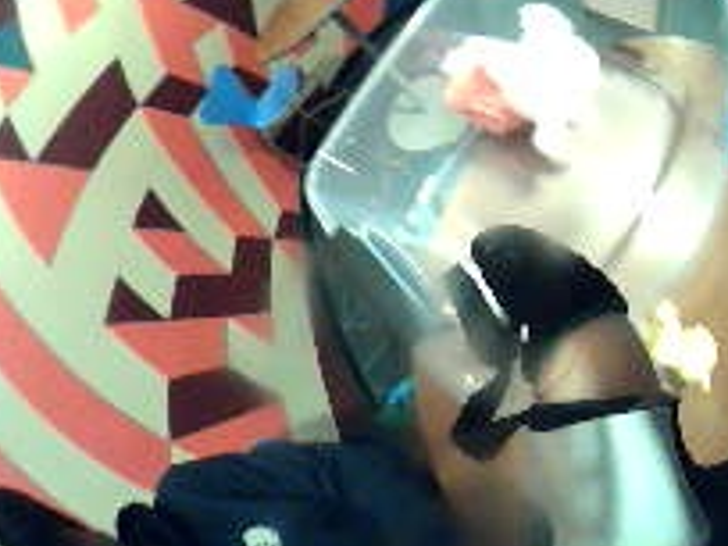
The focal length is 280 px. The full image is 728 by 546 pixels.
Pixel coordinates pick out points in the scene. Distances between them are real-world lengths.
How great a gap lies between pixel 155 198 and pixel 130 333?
0.722m

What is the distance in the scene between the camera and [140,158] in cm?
115.3

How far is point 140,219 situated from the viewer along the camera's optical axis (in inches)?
43.41

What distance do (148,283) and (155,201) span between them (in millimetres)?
459

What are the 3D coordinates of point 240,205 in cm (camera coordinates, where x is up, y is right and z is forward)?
(41.9, -80.5, 166.9)

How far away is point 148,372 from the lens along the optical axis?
90.9 cm

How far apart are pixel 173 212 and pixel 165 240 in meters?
0.185

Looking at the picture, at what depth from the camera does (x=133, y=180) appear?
1.102 m

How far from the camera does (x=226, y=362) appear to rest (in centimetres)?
122.4

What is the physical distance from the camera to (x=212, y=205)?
4.905ft

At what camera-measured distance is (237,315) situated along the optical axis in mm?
1384

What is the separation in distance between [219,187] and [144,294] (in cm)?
85.2

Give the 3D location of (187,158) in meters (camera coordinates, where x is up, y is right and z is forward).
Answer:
(0.657, -1.098, 1.414)

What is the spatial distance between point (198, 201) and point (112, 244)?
58.2cm

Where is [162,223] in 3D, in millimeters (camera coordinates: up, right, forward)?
(211, -1031, 1200)

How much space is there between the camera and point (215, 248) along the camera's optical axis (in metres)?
1.432

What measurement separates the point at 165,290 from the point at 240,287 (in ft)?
1.384

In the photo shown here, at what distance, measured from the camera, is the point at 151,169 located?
1.203 metres
